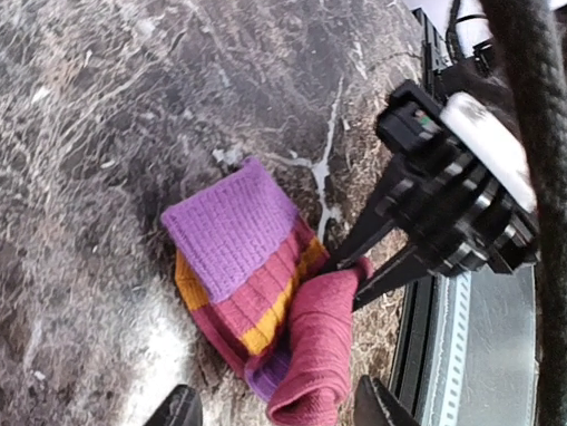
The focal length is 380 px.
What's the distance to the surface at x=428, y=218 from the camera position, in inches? 3.4 in
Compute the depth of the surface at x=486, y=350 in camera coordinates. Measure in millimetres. 371 mm
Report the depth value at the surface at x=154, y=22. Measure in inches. 6.7 in
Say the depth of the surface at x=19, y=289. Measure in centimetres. 10.6 cm
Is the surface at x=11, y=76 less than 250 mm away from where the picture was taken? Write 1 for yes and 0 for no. 1
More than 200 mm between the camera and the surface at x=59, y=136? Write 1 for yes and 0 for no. 0
